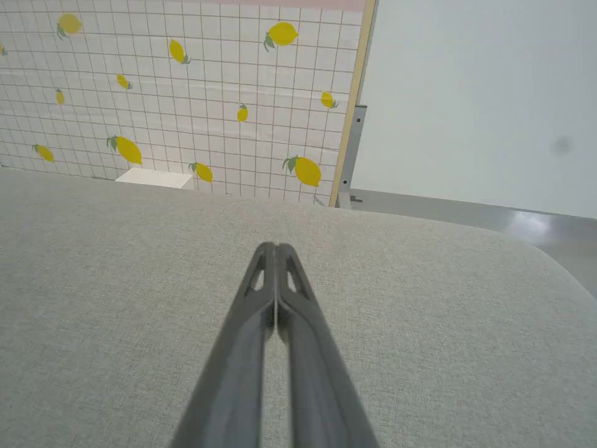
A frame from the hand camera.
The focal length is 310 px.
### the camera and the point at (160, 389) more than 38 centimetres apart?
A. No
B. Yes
A.

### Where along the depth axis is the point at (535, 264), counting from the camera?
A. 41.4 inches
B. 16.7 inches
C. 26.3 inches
B.

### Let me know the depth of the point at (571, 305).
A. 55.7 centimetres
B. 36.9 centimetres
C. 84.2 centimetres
B.

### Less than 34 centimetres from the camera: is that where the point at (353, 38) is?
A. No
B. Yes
A.

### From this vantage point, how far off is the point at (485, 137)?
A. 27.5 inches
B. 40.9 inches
B.

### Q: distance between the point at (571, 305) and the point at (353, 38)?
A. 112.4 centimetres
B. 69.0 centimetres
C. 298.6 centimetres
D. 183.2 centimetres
B.

